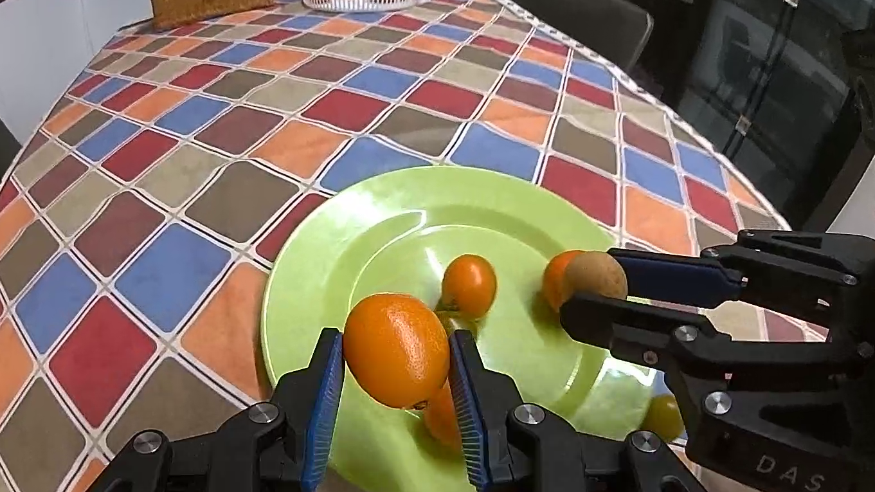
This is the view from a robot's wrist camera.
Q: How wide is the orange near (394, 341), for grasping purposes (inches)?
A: 1.2 inches
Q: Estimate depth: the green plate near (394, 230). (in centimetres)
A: 24.7 centimetres
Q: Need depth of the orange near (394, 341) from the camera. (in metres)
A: 0.109 metres
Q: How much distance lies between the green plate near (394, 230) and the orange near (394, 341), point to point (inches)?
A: 5.6 inches
